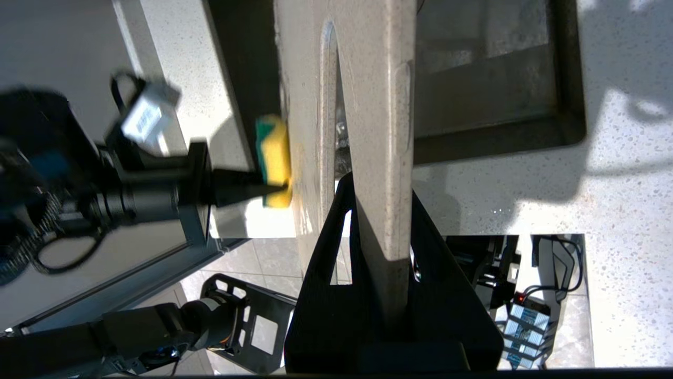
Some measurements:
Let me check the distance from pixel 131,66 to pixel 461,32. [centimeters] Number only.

62.2

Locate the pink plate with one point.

no pink plate in view

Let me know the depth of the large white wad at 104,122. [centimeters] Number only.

can't see any large white wad

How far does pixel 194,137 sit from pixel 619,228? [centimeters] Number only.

69.0

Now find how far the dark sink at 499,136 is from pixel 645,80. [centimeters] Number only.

18.3

